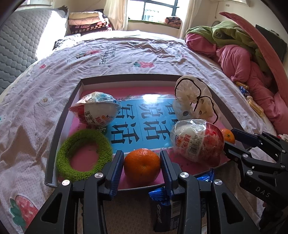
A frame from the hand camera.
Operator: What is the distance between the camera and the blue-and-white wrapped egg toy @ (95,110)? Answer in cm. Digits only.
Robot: 13.5
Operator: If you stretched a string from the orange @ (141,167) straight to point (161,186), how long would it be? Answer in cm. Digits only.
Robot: 2.7
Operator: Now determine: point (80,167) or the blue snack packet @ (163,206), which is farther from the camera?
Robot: point (80,167)
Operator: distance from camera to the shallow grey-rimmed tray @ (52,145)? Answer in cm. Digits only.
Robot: 10.6
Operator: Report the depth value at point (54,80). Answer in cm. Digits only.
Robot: 24.8
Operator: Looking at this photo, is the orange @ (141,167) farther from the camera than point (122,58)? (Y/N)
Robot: N
